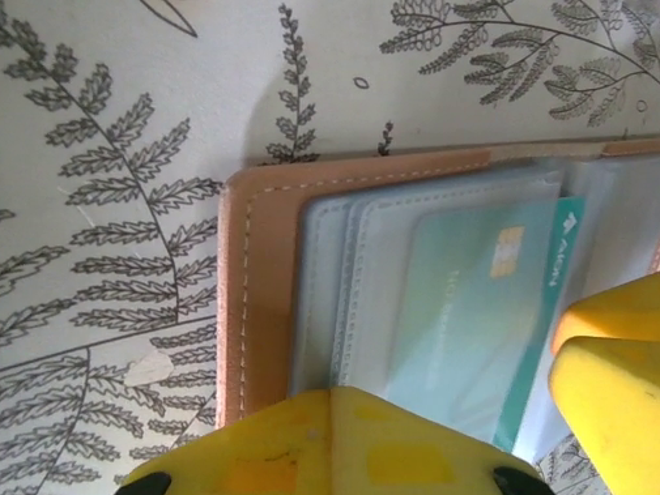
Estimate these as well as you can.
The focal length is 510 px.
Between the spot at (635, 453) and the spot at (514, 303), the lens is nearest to the spot at (635, 453).
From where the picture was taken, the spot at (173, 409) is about 8.6 cm away.
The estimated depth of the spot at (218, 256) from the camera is 7.8 cm.
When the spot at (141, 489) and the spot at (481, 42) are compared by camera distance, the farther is the spot at (481, 42).
